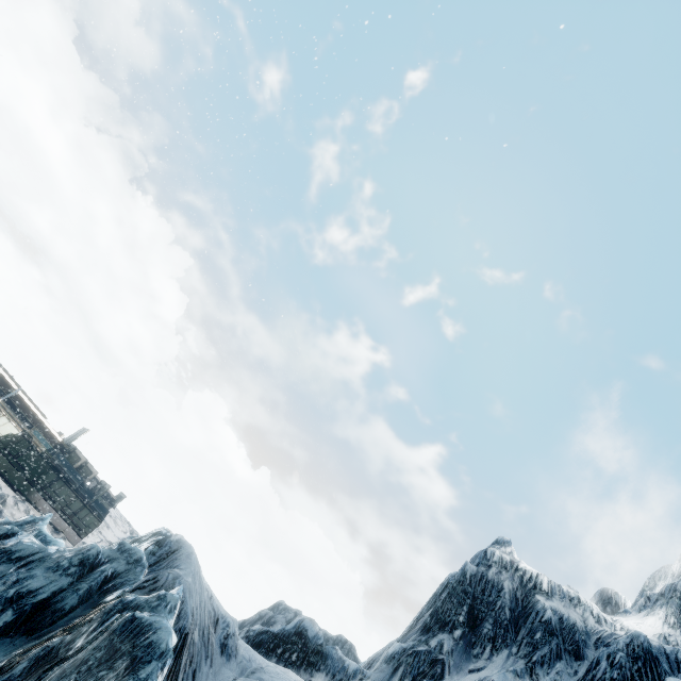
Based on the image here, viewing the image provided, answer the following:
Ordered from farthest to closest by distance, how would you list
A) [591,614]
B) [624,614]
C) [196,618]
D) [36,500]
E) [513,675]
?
1. [36,500]
2. [624,614]
3. [591,614]
4. [513,675]
5. [196,618]

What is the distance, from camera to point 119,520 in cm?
5347

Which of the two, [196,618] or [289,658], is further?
[289,658]

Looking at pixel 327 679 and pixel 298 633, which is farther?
pixel 298 633

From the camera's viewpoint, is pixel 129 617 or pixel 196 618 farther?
pixel 196 618

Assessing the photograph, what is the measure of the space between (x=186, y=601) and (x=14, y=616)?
2.82m

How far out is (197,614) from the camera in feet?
25.9

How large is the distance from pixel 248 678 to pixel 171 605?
18.2 feet

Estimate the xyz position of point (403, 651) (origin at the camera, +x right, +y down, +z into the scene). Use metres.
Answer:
(3.17, 15.57, 17.03)

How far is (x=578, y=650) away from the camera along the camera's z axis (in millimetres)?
16031

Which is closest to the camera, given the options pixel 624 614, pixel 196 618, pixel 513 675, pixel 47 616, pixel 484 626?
pixel 47 616

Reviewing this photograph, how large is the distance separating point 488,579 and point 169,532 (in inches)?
768

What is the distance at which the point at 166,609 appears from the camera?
233 inches

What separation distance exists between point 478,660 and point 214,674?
46.7 ft

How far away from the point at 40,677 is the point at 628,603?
4054 centimetres

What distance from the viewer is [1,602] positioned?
17.9 feet

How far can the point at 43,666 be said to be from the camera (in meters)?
4.88

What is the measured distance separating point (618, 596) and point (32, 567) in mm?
41112

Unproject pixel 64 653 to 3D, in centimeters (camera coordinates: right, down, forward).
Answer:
(-411, 466, 506)

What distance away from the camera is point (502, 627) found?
17484 millimetres

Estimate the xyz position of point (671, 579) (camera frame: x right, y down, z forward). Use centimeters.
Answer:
(2283, 1645, 2345)

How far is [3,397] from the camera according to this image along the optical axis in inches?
1145

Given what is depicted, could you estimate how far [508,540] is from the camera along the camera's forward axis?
23859mm
